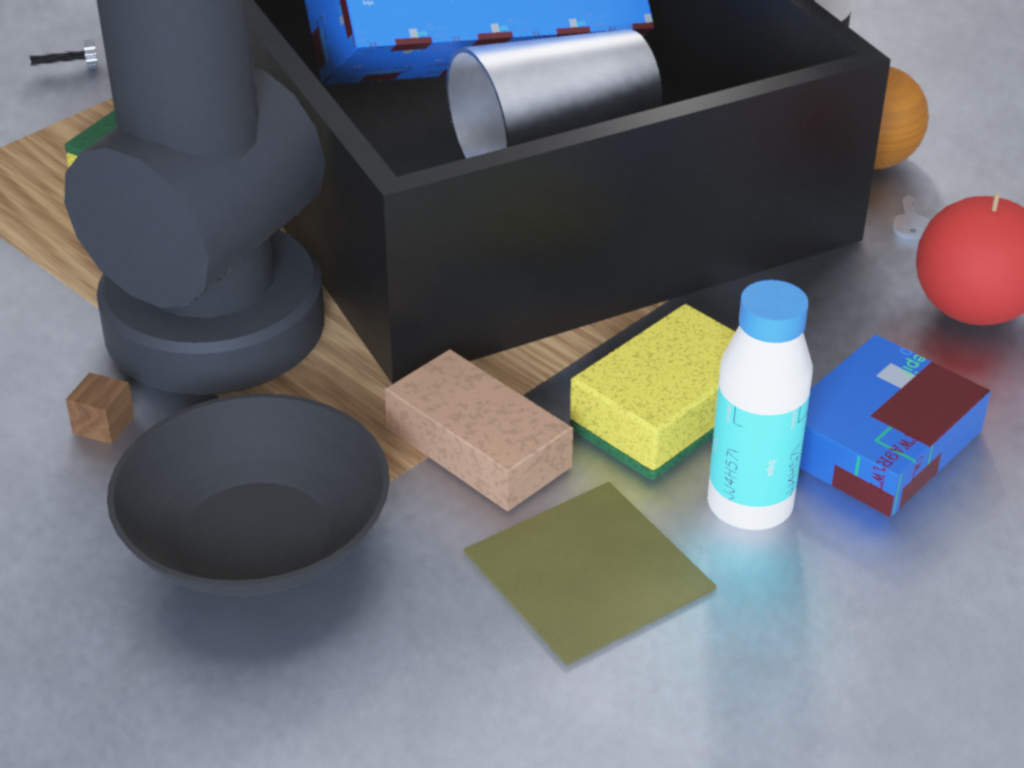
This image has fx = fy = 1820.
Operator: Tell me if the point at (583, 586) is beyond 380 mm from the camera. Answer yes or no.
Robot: Yes.
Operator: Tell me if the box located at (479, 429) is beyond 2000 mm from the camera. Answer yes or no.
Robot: No.
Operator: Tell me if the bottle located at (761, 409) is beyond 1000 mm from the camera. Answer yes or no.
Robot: No.
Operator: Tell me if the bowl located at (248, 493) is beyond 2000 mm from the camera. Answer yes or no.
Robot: No.
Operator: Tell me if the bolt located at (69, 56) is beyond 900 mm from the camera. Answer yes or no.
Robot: Yes.
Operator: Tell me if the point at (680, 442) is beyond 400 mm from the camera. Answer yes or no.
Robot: Yes.
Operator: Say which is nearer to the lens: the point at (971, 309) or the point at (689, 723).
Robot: The point at (689, 723).
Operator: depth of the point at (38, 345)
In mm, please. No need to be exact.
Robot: Approx. 987 mm.
